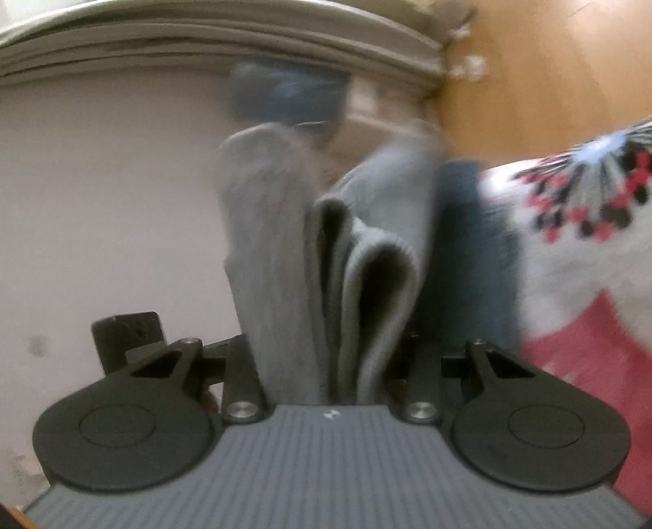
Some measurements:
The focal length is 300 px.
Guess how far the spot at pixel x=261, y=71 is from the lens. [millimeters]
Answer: Approx. 876mm.
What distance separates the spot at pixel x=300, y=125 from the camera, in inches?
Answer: Approx. 39.6in.
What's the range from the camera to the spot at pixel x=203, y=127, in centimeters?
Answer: Approx. 102.3cm.
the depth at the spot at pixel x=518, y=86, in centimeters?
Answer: Approx. 64.3cm.
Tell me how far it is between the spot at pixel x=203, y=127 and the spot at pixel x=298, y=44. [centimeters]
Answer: Approx. 46.9cm.
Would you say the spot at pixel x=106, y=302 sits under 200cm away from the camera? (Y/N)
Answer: Y.
